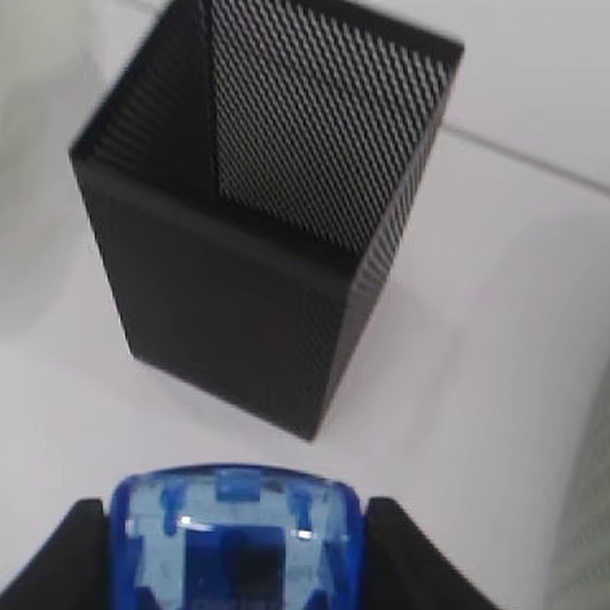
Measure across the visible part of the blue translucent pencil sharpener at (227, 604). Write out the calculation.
Real span ≈ 3.2 cm
Opposite edges: (113, 604), (357, 604)
Span in the image = 357 − 113 = 244 px
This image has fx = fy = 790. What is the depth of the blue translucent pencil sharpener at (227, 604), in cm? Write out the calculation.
Depth = focal length × real span ÷ span in the image = 790 × 3.2 ÷ 244 = 10.4 cm
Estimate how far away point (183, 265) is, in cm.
19.6
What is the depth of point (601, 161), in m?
0.307
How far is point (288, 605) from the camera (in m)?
0.104
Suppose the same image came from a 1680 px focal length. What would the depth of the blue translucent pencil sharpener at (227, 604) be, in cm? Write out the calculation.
Depth = focal length × real span ÷ span in the image = 1680 × 3.2 ÷ 244 = 22.0 cm
